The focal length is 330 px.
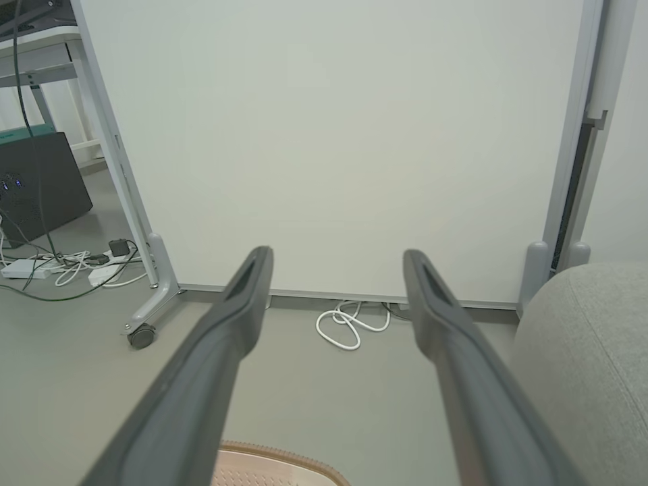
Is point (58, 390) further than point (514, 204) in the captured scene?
Yes

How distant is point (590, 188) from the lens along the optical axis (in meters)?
0.599

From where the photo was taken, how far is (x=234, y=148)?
75.2 cm

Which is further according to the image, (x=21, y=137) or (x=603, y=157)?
(x=21, y=137)

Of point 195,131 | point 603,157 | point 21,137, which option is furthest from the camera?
point 21,137

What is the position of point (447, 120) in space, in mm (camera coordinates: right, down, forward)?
(232, -233, 614)

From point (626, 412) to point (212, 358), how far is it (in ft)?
1.092

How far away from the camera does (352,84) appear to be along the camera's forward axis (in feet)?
2.059

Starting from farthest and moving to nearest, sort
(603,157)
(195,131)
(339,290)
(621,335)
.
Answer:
1. (339,290)
2. (195,131)
3. (603,157)
4. (621,335)

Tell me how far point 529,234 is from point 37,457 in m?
1.074

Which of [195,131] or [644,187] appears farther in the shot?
[195,131]

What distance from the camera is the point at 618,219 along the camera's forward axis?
1.996 ft

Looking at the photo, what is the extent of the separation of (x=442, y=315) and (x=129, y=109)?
907 millimetres

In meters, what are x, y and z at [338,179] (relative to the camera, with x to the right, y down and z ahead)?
(0.030, -0.138, 0.724)

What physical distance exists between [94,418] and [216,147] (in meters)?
0.634

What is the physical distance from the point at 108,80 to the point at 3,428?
0.791 m

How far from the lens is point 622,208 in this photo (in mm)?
599

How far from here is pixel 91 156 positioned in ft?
9.804

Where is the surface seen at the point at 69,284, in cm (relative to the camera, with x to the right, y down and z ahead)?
(-92.4, 15.1, 121.7)

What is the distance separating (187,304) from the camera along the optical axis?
1.034m

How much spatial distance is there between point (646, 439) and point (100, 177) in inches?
134.66

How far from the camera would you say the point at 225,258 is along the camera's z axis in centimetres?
91.0

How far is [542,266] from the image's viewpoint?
689 millimetres
